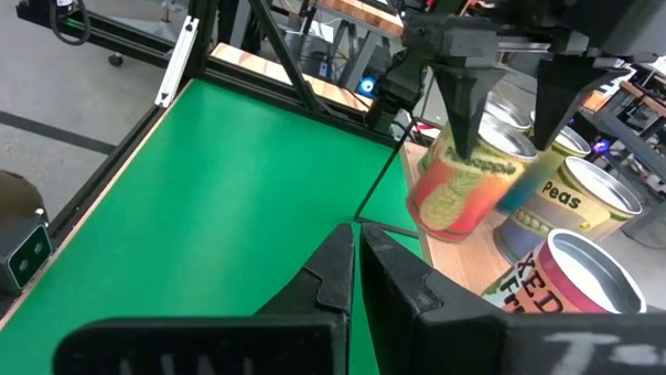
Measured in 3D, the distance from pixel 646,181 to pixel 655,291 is 1.33 metres.
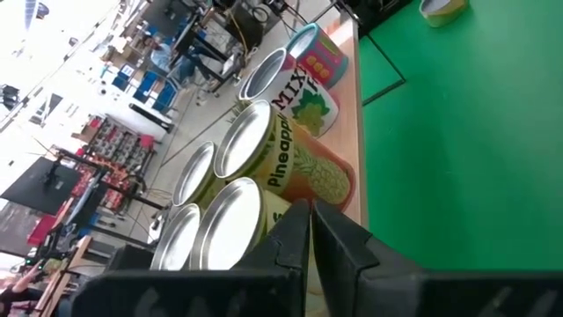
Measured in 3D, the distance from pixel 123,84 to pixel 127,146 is 1.02 metres.
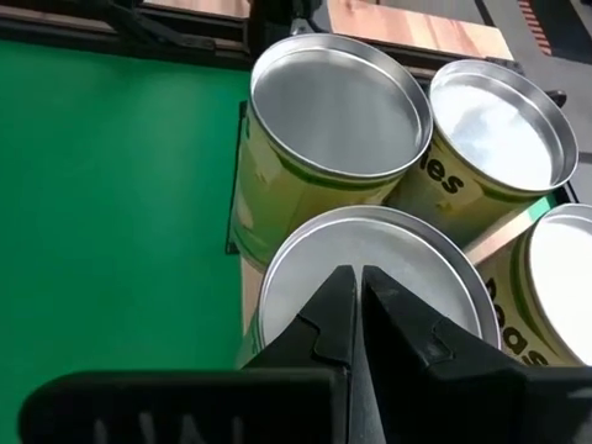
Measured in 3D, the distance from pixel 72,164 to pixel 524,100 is 0.37 metres.
